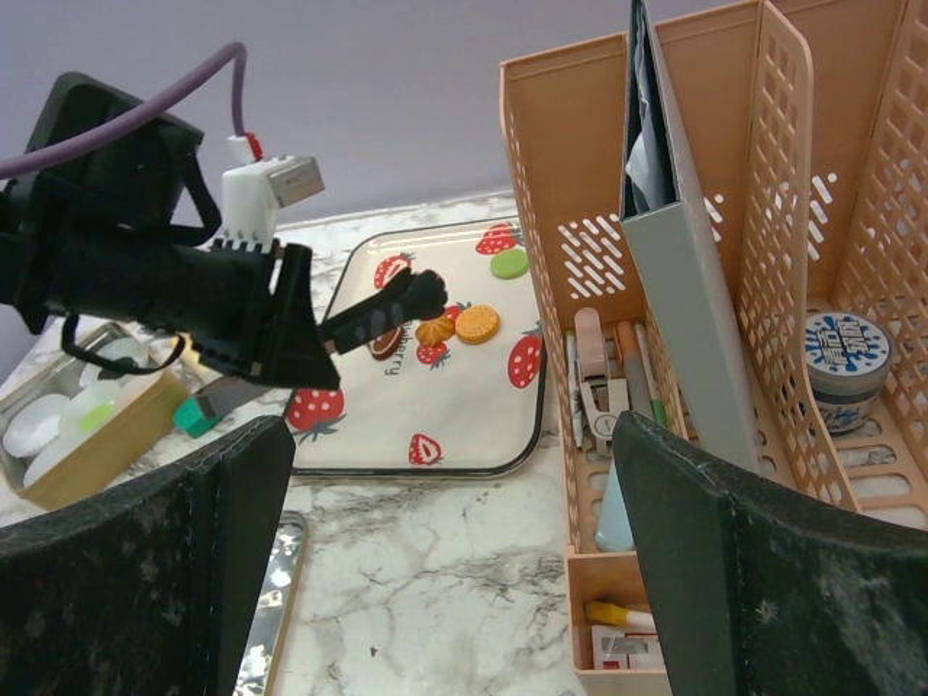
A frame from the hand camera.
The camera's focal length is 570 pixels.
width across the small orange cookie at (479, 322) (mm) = 45
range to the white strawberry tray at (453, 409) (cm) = 54.1
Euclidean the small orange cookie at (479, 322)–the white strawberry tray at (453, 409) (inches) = 4.1
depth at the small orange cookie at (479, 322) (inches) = 23.4
